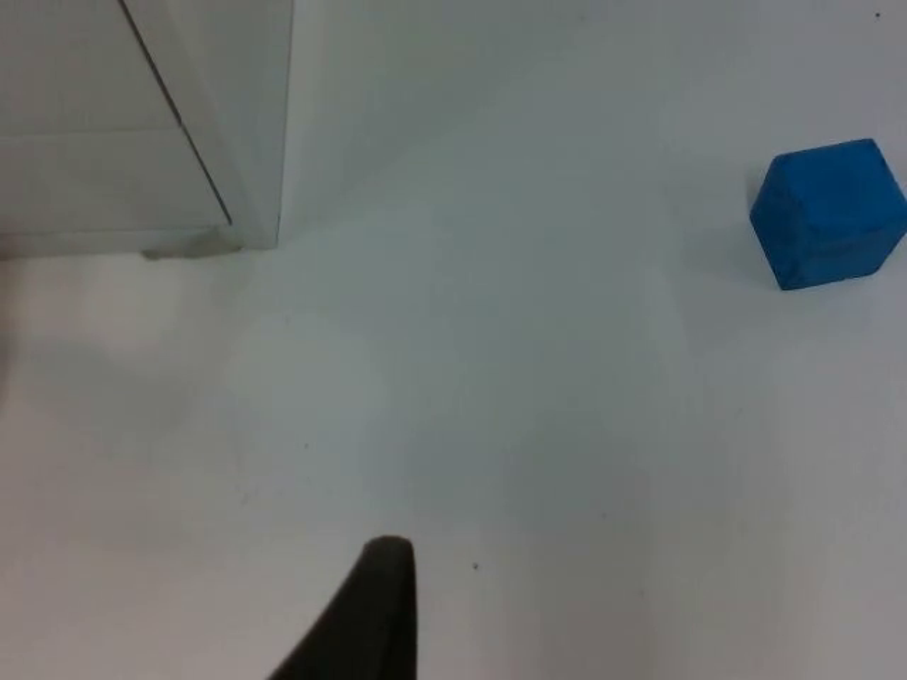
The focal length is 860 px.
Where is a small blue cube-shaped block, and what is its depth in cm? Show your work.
Location: (829, 211)
Endpoints: (816, 149), (842, 279)
Size in pixels = sqrt((842 - 816)**2 + (279 - 149)**2) = 133 px
Actual size ~ 6.6 cm
Depth = focal length * actual size / size in pixels = 860 * 6.6 / 133 = 42.7 cm
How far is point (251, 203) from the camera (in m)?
0.432
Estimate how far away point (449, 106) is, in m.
0.506
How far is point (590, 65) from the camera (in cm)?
51.4
